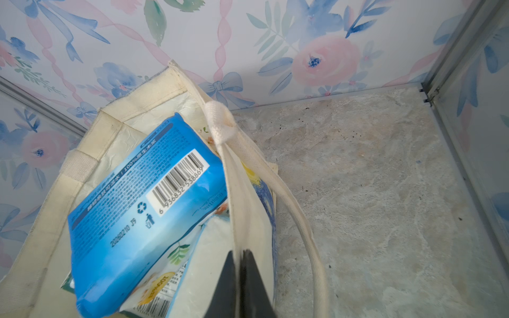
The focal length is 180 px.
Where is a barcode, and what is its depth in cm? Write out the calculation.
Pixel: (189, 168)
Endpoints: (167, 173), (186, 191)
Size in the image = √((186 - 167)² + (191 - 173)²) = 26 px
Real size ≈ 2.1 cm
Distance = focal length · real size / size in the image = 180 · 2.1 / 26 = 14.5 cm
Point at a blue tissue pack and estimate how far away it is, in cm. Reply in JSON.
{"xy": [165, 188], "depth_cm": 14.0}
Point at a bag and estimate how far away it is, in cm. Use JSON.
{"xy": [32, 295], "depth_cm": 19.8}
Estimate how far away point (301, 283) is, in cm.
31.7
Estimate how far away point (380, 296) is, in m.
0.279
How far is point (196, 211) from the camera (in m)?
0.135
